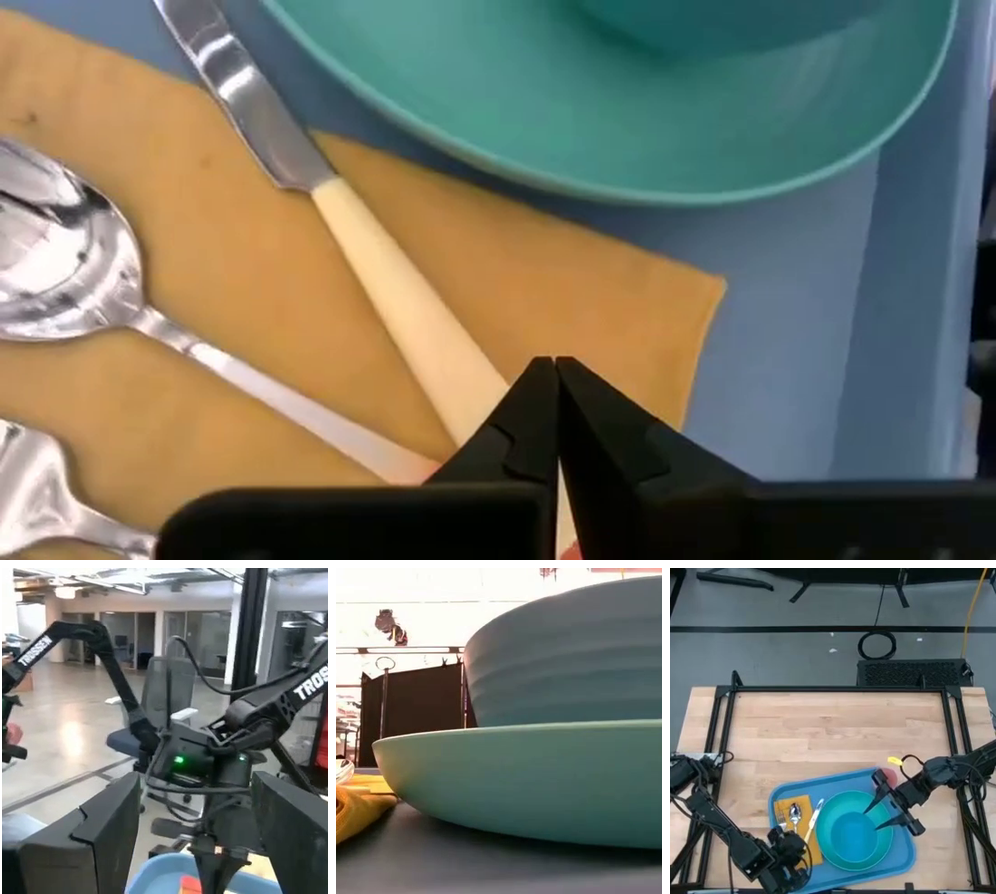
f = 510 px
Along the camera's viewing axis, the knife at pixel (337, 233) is 5.0 in out.
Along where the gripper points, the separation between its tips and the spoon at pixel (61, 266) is 0.5 in.
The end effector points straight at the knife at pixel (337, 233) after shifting 2.0 in to the left and 1.0 in up.
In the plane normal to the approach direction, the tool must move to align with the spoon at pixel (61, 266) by 4.4 in to the left and 0.8 in up.
